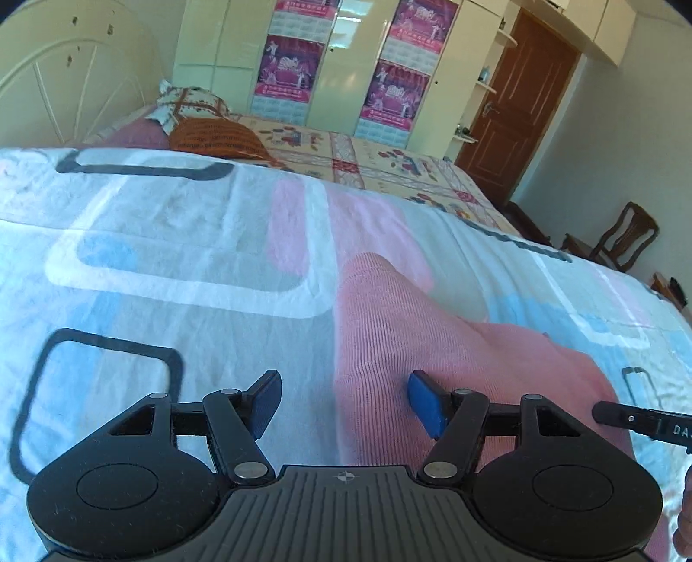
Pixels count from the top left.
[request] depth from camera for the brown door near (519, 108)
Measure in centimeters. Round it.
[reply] 233
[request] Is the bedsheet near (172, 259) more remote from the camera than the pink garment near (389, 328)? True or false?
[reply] True
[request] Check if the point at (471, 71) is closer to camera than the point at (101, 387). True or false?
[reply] False
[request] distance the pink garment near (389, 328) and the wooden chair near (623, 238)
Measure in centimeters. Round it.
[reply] 265
